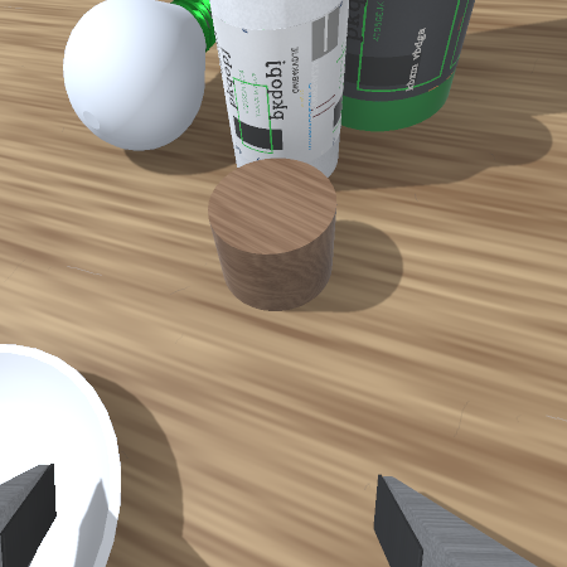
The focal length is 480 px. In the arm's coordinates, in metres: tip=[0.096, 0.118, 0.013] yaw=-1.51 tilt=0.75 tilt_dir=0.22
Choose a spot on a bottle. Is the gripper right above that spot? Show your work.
Bottle: at (284, 77)
Where the gripper would land if lowered vertically: (221, 504)
Error right in the image ~ 0.024 m
Error up in the image ~ 0.119 m
Image right, in the arm's axes = (cos(yaw), sin(yaw)) = (cos(-1.51), sin(-1.51)) = (0.061, -0.998)
Image up, in the arm's axes = (-sin(yaw), cos(yaw)) = (0.998, 0.061)
Move = error right * image right + error up * image up = 0.024 * (0.061, -0.998) + 0.119 * (0.998, 0.061) = (0.120, -0.017) m
New position = tip + move = (0.096, 0.118) + (0.120, -0.017) = (0.216, 0.101) m
Length of the move = sqrt(0.120**2 + (-0.017)**2) = 0.121 m
Lined up (within 0.02 m)? 0.121 >= 0.02, so no
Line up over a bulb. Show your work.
Bulb: at (139, 69)
Where the gripper would land if lowered vertically: (221, 504)
Error right in the image ~ -0.028 m
Error up in the image ~ 0.143 m
Image right, in the arm's axes = (cos(yaw), sin(yaw)) = (cos(-1.51), sin(-1.51)) = (0.061, -0.998)
Image up, in the arm's axes = (-sin(yaw), cos(yaw)) = (0.998, 0.061)
Move = error right * image right + error up * image up = -0.028 * (0.061, -0.998) + 0.143 * (0.998, 0.061) = (0.141, 0.037) m
New position = tip + move = (0.096, 0.118) + (0.141, 0.037) = (0.237, 0.155) m
Length of the move = sqrt(0.141**2 + 0.037**2) = 0.146 m
Lined up already (within 0.02 m)? 0.146 >= 0.02, so no
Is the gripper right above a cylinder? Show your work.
Cylinder: at (275, 232)
Where the gripper would land if lowered vertically: (221, 504)
Error right in the image ~ 0.019 m
Error up in the image ~ 0.072 m
Image right, in the arm's axes = (cos(yaw), sin(yaw)) = (cos(-1.51), sin(-1.51)) = (0.061, -0.998)
Image up, in the arm's axes = (-sin(yaw), cos(yaw)) = (0.998, 0.061)
Move = error right * image right + error up * image up = 0.019 * (0.061, -0.998) + 0.072 * (0.998, 0.061) = (0.073, -0.015) m
New position = tip + move = (0.096, 0.118) + (0.073, -0.015) = (0.169, 0.103) m
Length of the move = sqrt(0.073**2 + (-0.015)**2) = 0.075 m
Lined up (within 0.02 m)? 0.075 >= 0.02, so no
